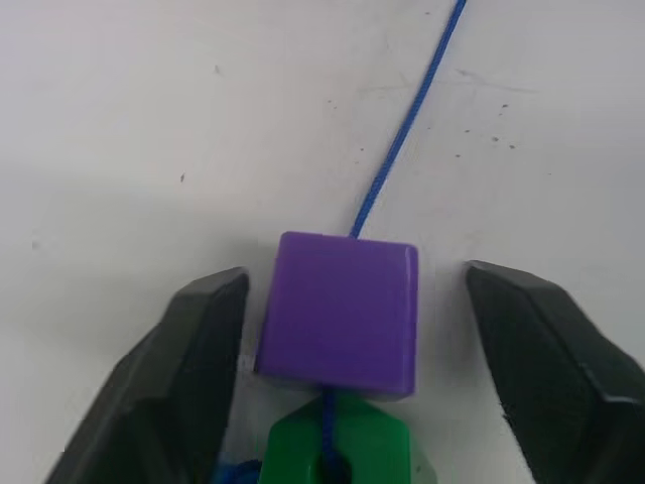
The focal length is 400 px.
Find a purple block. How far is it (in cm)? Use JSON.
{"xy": [341, 315], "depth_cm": 7.7}
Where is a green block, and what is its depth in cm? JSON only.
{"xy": [379, 451], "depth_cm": 7.9}
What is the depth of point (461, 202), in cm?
10.8
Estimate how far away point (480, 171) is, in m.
0.110
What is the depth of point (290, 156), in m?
0.114
